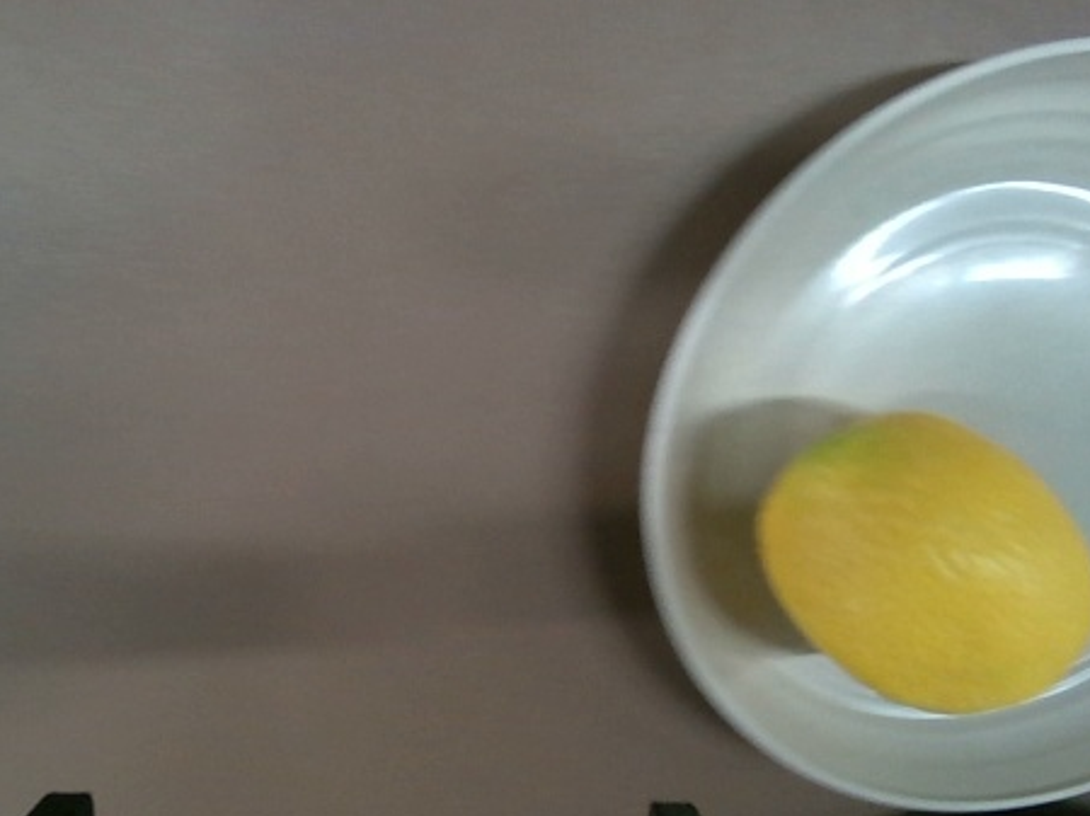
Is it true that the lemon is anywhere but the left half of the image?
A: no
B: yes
B
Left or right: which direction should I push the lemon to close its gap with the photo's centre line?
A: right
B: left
B
